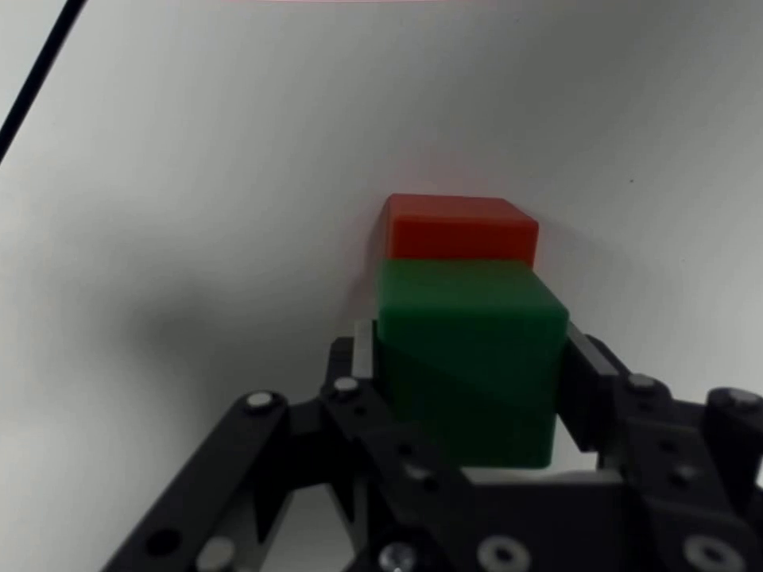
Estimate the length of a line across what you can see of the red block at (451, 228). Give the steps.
Actual span ≈ 5.2 cm
Endpoints: (388, 224), (537, 234)
Span in pixels = √((537 - 388)² + (234 - 224)²) = 149 px
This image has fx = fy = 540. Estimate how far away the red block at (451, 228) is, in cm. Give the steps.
Distance from the camera = focal length × actual span / span in pixels = 540 × 5.2 / 149 = 18.8 cm
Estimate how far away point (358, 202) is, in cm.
23.2
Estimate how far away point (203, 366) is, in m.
0.260
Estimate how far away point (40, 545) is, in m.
0.298
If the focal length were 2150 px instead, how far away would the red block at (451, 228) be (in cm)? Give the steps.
Distance from the camera = focal length × actual span / span in pixels = 2150 × 5.2 / 149 = 75.0 cm
